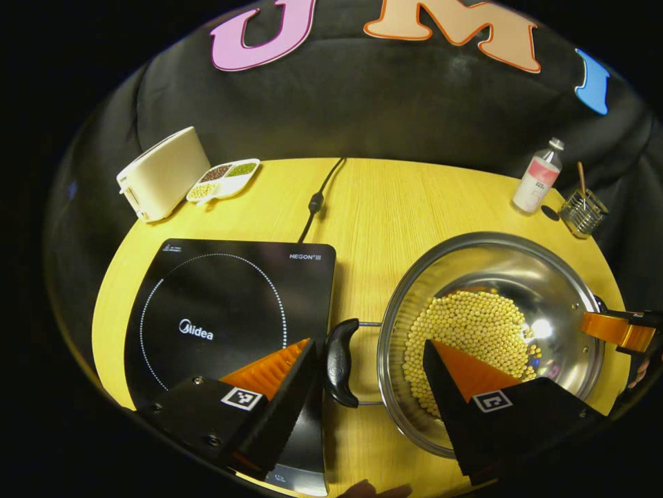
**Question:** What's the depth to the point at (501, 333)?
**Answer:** roughly 17.2 centimetres

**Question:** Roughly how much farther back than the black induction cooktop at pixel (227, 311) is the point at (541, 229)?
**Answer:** roughly 9.6 centimetres

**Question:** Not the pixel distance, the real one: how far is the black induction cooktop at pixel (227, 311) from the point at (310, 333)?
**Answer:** roughly 8.6 centimetres

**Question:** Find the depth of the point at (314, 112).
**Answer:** roughly 37.9 centimetres

